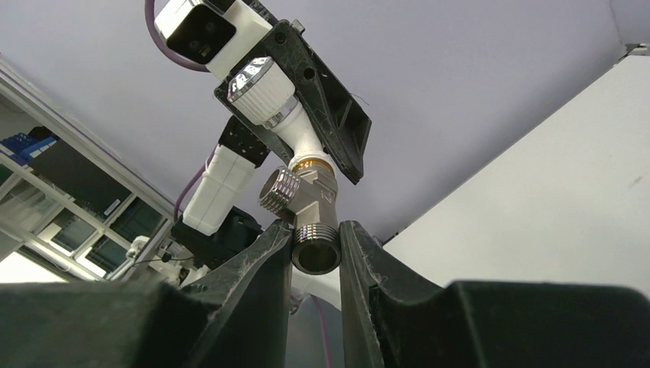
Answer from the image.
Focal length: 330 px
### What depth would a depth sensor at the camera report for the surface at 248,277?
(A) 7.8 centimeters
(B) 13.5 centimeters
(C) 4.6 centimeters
A

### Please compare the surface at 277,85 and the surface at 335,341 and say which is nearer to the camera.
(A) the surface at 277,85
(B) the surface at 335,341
A

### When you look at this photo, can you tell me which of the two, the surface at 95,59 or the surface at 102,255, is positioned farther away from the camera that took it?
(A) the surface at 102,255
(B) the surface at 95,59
A

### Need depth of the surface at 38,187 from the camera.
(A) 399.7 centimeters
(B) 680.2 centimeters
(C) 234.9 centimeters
C

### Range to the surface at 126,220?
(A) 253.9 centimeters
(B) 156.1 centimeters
A

